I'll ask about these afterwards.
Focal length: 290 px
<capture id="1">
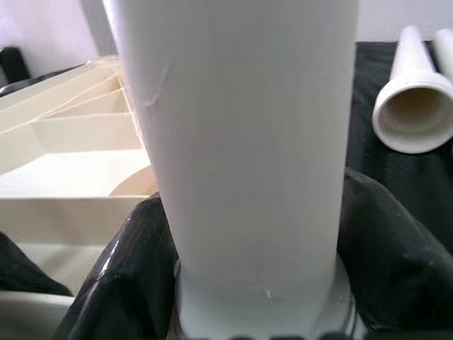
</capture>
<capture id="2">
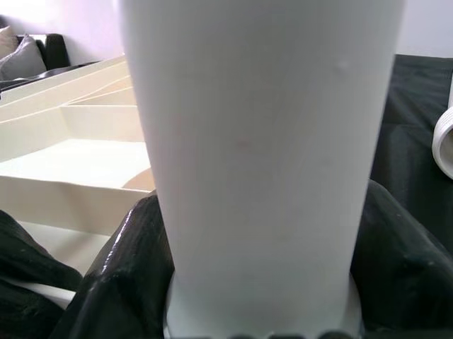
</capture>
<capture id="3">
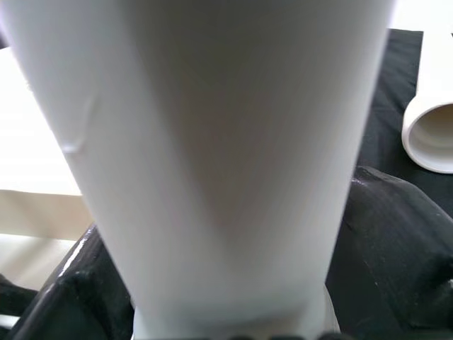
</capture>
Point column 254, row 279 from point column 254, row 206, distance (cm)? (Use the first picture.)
Straight line: 1.7 cm.
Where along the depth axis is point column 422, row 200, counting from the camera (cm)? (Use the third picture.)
About 6.4 cm.
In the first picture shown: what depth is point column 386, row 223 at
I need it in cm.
Depth: 5.7 cm.
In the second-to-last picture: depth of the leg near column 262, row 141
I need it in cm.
About 5.6 cm from the camera.
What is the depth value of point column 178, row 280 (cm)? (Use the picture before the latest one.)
Maybe 6.2 cm.
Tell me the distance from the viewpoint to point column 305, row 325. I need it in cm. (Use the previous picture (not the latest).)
Roughly 5.8 cm.
